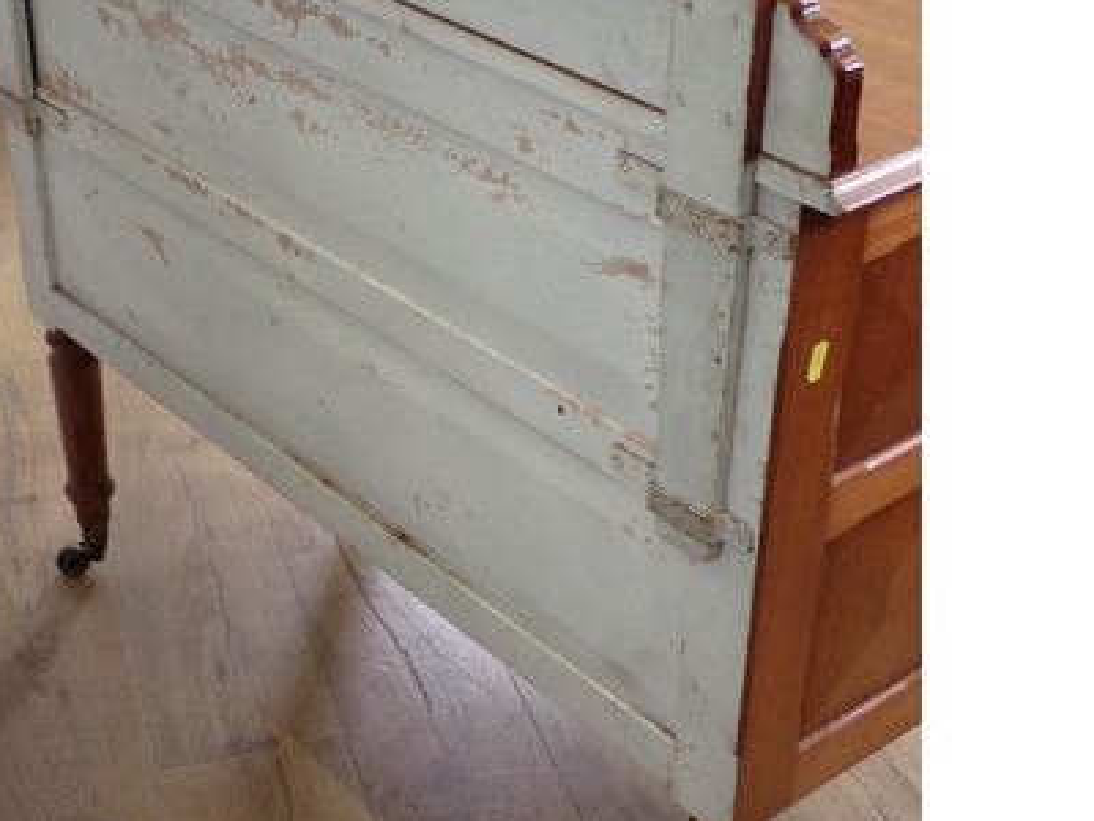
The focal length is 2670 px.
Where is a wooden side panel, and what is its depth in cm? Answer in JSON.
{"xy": [841, 515], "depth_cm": 194.7}
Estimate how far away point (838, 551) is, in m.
1.984
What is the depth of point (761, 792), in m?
2.057
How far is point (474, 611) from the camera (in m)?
2.238
